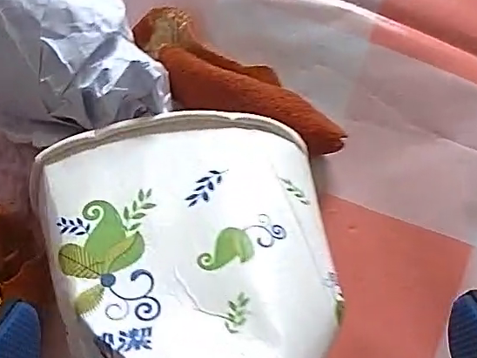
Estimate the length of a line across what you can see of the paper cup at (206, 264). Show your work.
Actual size ≈ 6.8 cm
Edges: (58, 301), (324, 236)
Apparent size = √((324 - 58)² + (301 - 236)²) = 274 px
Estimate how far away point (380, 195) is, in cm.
17.3
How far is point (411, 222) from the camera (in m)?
0.170
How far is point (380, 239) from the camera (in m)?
0.169
